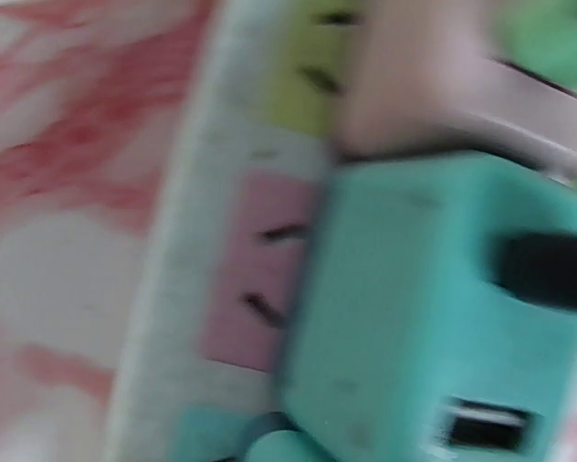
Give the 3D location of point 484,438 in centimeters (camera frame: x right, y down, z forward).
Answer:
(2.1, 2.2, 6.1)

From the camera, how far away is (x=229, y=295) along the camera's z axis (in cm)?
10.1

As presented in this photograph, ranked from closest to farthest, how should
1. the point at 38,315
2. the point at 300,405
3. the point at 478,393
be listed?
the point at 478,393
the point at 300,405
the point at 38,315

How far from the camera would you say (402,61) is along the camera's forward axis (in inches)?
2.93

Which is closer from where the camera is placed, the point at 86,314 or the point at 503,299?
the point at 503,299

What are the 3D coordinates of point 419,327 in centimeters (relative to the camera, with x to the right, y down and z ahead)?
(1.3, 1.0, 6.1)

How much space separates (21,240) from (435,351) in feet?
0.324

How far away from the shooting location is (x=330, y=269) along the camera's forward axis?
0.084m

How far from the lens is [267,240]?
0.101m

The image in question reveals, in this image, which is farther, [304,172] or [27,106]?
[27,106]

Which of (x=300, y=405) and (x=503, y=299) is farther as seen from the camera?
(x=300, y=405)

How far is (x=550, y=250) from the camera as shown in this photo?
0.054m

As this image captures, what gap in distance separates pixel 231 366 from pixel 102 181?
0.178ft

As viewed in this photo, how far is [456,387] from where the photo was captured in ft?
0.197

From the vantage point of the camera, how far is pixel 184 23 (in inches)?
5.28

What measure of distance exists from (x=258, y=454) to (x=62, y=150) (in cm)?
8.2

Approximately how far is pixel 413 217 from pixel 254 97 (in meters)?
0.045

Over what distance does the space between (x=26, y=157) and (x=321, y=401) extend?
8.8cm

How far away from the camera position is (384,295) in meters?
0.069

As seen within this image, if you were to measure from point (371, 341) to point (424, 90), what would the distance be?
2.9cm

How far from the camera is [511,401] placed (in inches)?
2.39

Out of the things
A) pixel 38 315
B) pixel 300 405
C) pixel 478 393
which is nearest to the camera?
pixel 478 393

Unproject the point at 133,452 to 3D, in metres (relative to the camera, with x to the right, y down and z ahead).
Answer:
(-0.027, 0.038, 0.100)
